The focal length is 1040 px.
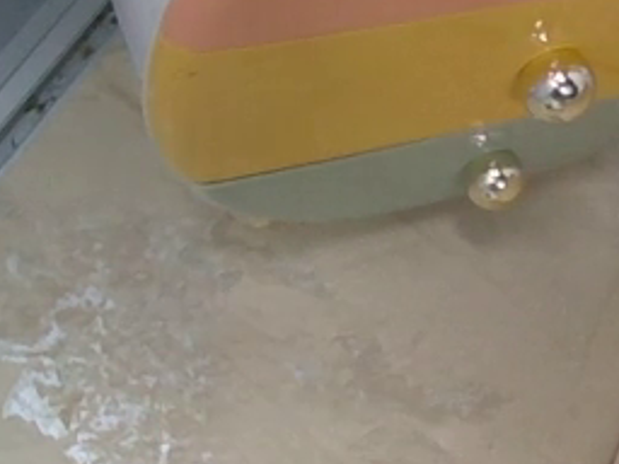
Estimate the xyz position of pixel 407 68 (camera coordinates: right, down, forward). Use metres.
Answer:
(0.028, -0.045, 0.292)

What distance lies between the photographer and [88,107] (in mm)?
440

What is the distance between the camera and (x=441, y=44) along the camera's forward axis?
0.926 feet

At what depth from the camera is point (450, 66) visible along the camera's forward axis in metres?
0.296

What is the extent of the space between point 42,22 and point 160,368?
6.11 inches

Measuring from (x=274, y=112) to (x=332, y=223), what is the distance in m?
0.145

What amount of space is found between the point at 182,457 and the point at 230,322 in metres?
0.055

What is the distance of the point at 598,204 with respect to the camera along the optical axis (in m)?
0.453

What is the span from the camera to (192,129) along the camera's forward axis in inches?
11.62

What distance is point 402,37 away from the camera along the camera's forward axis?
0.273 metres

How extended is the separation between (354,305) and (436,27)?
17.4 centimetres

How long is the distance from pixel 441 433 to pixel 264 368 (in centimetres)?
7.4

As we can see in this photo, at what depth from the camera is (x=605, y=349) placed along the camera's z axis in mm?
432

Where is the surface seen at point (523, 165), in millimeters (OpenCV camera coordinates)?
(83, -26, 399)

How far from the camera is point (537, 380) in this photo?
425 mm

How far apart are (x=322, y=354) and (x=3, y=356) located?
0.115 meters

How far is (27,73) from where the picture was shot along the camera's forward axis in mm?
457

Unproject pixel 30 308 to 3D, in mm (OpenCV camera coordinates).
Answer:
(-100, 29, 413)
